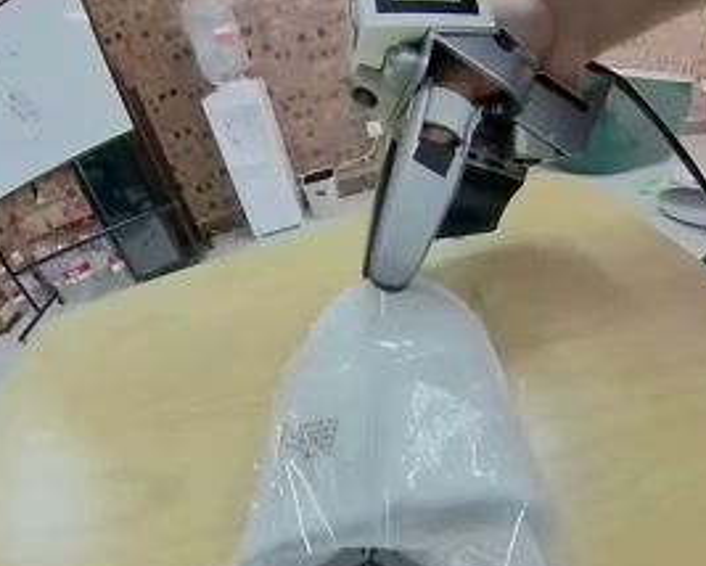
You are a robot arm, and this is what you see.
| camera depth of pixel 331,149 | 97 in |
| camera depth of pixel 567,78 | 9 in |
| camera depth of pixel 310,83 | 89 in |
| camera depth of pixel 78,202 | 79 in |
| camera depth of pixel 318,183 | 91 in |
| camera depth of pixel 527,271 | 10 in |
